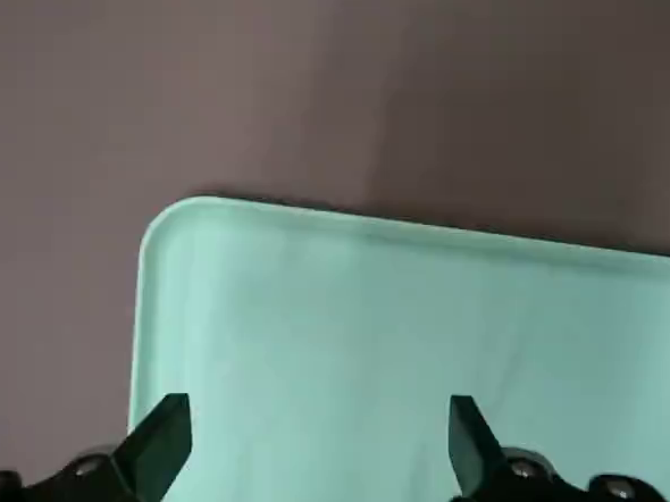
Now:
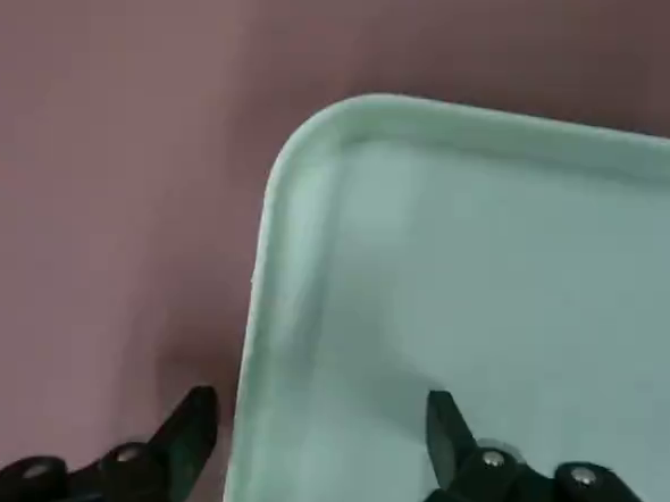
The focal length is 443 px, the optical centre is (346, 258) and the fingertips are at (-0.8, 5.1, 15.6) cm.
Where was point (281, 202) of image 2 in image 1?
[152, 258]
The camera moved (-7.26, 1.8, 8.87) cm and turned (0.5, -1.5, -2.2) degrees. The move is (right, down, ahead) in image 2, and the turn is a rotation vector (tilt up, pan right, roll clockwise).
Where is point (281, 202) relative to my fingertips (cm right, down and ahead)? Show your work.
Match in image 1: (152, 258)
Lens distortion: small
Corrected for the turn = (152, 258) rotated by (-0.5, 1.5, 2.2) degrees = (166, 255)
Parallax in x = 166 - 281 = -115 px
Pixels from centre = 166 - 346 = -180 px
Depth = (focal length × move right - pixels from centre × move ahead) / parallax = (443 × (-7.26) - (-180) × 8.87) / (-115) = (-3216.18 - (-1596.6)) / (-115) = -1619.58 / (-115) = 14.1 cm
Right of the camera = (x - centre x) × depth / focal length = (281 - 346) × 14.1 / 443 = -2.1 cm
Down from the camera = (y - centre y) × depth / focal length = (202 - 258) × 14.1 / 443 = -1.8 cm
Offset = (right, down, depth) - fingertips = (-2.1, -1.8, 14.1) - (-0.8, 5.1, 15.6) = (-1.3, -6.9, -1.5) cm
If I closed now, would that point be between the fingertips? no
